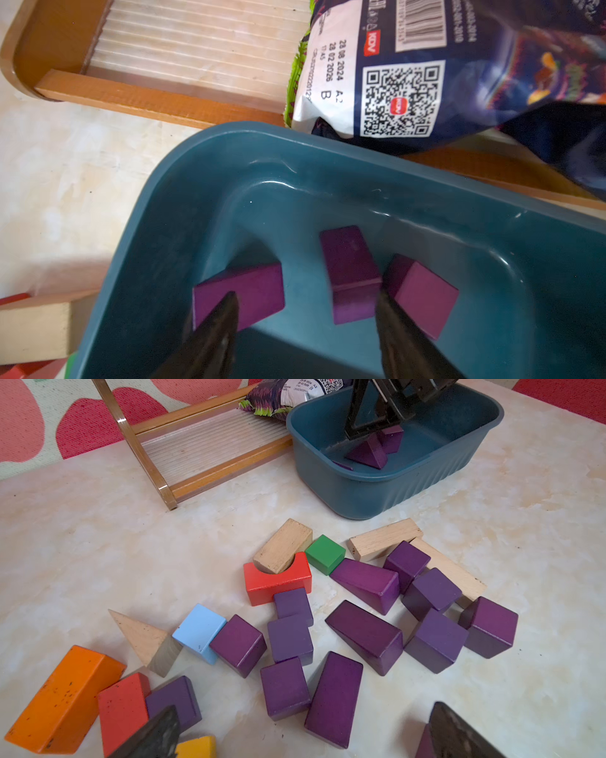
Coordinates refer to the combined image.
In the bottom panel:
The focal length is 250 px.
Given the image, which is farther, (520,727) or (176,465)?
(176,465)

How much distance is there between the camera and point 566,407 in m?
0.471

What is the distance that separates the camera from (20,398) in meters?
0.339

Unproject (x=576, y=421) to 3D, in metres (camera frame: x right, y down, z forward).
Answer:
(0.438, -0.220, 0.404)

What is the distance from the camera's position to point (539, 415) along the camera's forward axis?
414 mm

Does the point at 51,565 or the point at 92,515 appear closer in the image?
the point at 51,565

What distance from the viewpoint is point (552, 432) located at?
1.268 ft

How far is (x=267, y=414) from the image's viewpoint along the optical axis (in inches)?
15.58

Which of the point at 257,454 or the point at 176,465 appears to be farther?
the point at 176,465

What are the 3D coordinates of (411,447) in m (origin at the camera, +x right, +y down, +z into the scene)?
(0.157, -0.164, 0.364)

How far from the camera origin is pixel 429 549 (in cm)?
24.5

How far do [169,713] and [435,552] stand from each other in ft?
0.804

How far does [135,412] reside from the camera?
420mm

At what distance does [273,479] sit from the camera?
335mm

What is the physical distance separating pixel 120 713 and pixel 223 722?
2.73 inches

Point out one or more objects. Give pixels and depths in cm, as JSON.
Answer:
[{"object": "red block", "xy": [120, 710], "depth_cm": 16.9}, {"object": "green cube", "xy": [325, 553], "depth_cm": 24.4}, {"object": "light blue block", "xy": [199, 634], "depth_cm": 18.5}, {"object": "counter", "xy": [105, 530], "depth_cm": 28.7}, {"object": "orange block", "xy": [63, 703], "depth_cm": 16.0}]

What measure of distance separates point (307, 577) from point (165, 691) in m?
0.134

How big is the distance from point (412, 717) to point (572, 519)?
296 millimetres
